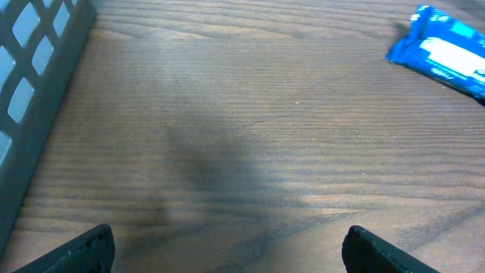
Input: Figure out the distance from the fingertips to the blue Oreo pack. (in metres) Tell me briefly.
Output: The gap is 0.277m.
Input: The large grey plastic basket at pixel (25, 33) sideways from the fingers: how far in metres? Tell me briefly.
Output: 0.112m left.
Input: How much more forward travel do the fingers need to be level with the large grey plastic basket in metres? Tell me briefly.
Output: 0.088m from the fingertips.
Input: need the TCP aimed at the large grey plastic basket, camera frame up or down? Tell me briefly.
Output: That's a move up.
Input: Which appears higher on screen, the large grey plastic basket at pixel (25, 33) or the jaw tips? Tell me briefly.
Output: The large grey plastic basket at pixel (25, 33) is higher in the picture.
